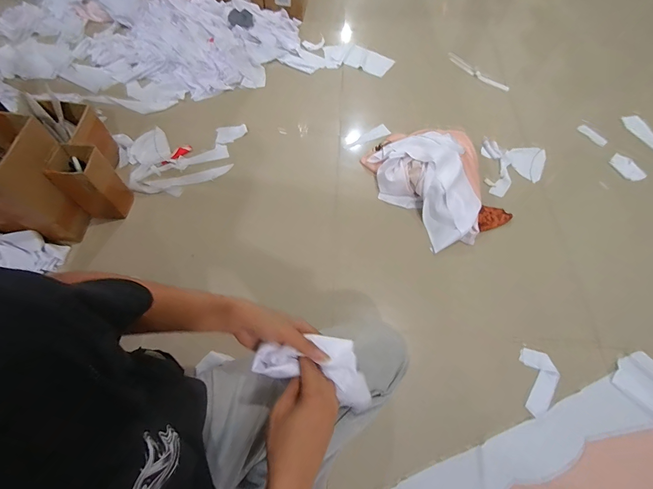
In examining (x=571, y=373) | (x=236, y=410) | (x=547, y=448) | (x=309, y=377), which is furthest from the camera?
(x=571, y=373)

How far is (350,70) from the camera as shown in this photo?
3.748 ft

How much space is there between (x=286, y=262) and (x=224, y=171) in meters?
0.33

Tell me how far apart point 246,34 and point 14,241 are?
3.116 feet

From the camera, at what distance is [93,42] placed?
3.545ft

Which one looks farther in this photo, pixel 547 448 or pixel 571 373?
pixel 571 373

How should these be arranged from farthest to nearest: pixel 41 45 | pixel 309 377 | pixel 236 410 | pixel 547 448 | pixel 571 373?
1. pixel 41 45
2. pixel 571 373
3. pixel 547 448
4. pixel 236 410
5. pixel 309 377

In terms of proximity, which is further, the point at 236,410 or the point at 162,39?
the point at 162,39

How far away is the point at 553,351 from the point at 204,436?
0.73m

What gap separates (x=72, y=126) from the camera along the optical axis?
0.75m

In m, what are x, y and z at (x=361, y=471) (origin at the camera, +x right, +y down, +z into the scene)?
(0.061, 0.399, 0.566)

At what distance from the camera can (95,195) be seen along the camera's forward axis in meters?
0.70

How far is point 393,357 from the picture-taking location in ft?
1.77

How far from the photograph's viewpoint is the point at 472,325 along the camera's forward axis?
2.462 ft

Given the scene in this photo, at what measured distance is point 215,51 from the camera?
1.06 meters

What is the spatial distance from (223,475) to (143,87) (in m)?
1.08

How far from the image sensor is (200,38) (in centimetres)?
109.0

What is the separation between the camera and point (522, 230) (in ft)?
2.83

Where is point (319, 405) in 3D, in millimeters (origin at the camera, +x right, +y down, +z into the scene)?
(-8, 182, 365)

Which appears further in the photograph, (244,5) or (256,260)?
(244,5)

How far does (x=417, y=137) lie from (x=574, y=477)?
2.643 feet

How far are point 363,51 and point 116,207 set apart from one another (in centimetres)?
97.3

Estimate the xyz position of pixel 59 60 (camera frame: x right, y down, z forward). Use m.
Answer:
(-0.848, -0.586, 1.026)
